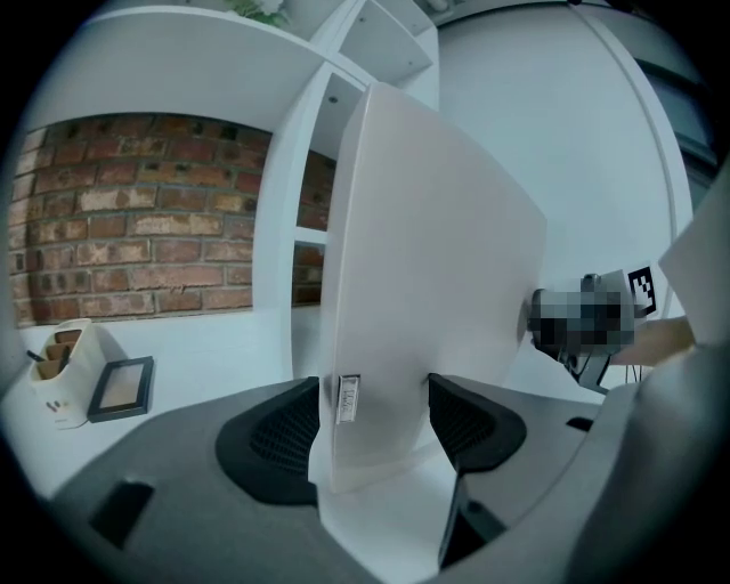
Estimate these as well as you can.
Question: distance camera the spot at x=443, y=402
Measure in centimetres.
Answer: 7.3 centimetres

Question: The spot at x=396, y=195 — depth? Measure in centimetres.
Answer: 6.6 centimetres

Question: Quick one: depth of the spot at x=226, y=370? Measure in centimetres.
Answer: 25.7 centimetres

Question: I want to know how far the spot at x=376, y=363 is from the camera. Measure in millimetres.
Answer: 77 millimetres

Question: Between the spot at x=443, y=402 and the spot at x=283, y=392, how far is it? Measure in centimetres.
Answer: 7.4 centimetres

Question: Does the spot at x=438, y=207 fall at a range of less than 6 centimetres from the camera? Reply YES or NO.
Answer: NO

